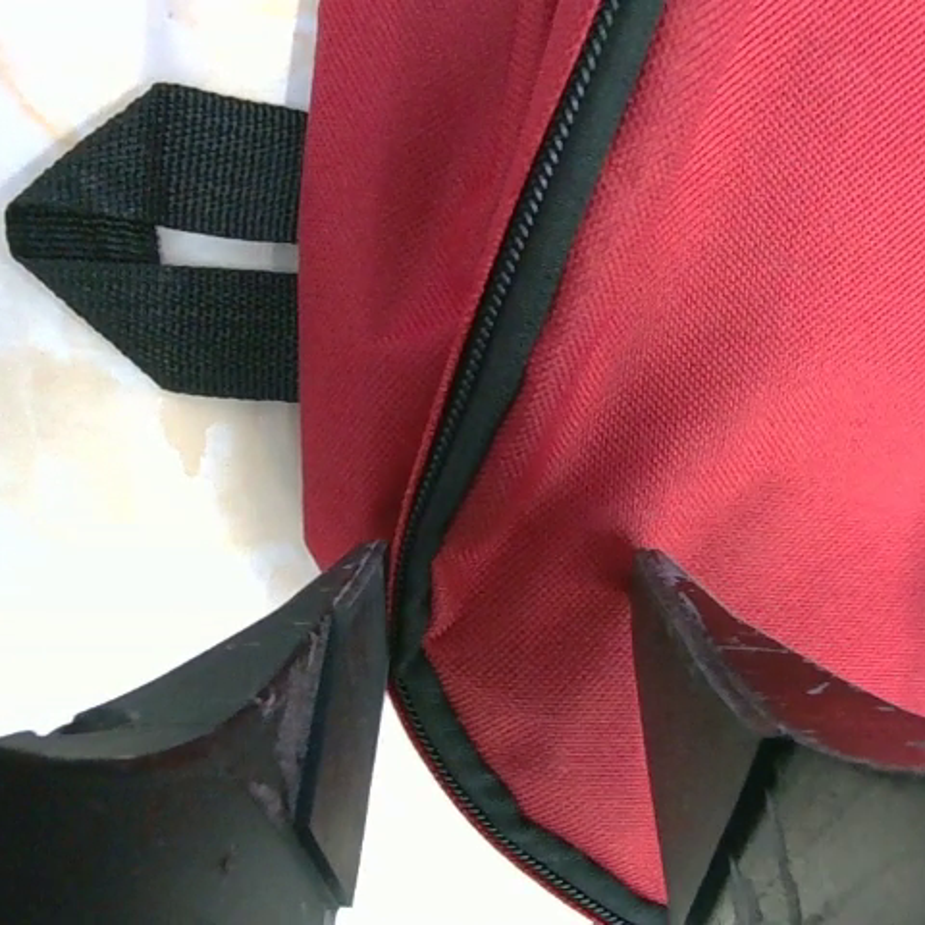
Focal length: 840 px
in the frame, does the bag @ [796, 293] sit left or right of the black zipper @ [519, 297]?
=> right
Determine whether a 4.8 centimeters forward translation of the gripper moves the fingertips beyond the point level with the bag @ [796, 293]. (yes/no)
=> Yes.
